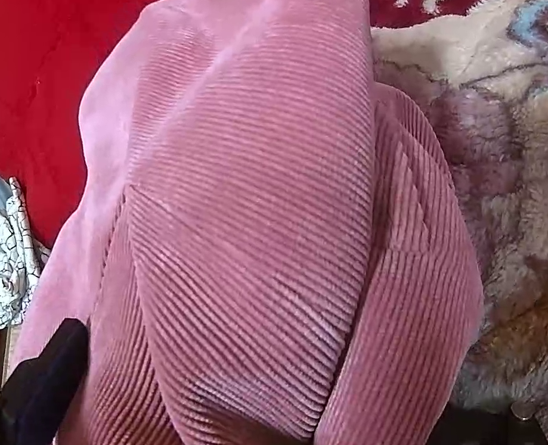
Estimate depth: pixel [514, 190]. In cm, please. 9.6 centimetres.
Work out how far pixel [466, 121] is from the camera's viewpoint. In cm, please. 11.9 centimetres.
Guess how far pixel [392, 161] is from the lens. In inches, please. 3.2 inches.
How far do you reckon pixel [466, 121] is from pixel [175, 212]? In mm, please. 107 millimetres.
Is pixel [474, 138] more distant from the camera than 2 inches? Yes.
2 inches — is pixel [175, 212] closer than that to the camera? No.
